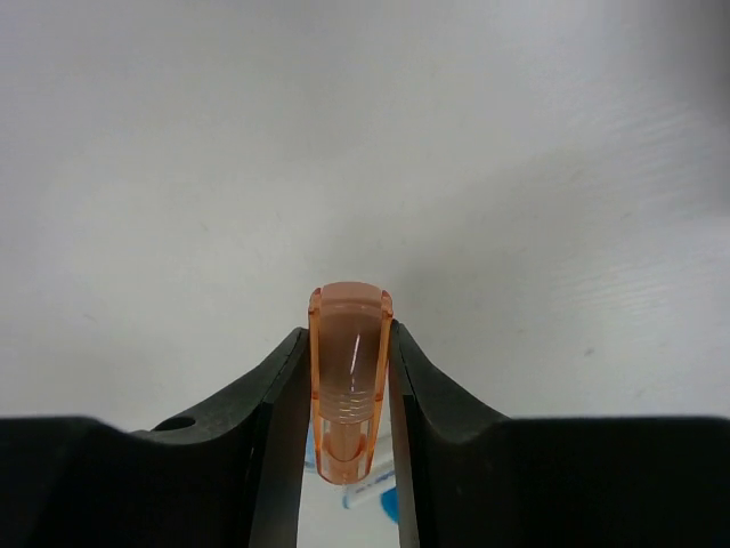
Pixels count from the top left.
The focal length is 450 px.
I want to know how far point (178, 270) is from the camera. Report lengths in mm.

298

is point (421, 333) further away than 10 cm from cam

Yes

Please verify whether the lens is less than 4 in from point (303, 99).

No

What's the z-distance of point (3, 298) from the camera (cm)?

38.3

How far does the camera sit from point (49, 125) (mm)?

287

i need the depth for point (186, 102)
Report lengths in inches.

9.7

